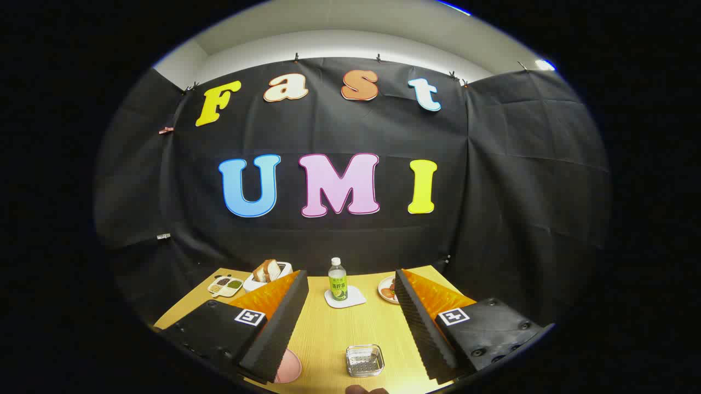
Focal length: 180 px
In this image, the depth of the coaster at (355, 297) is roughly 58.5 centimeters.
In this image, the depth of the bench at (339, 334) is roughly 39.0 centimeters.
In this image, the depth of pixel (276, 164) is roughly 71.7 centimeters.
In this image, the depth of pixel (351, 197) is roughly 78.0 centimeters.
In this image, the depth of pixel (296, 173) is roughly 73.4 centimeters.
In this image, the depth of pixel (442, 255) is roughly 90.2 centimeters.
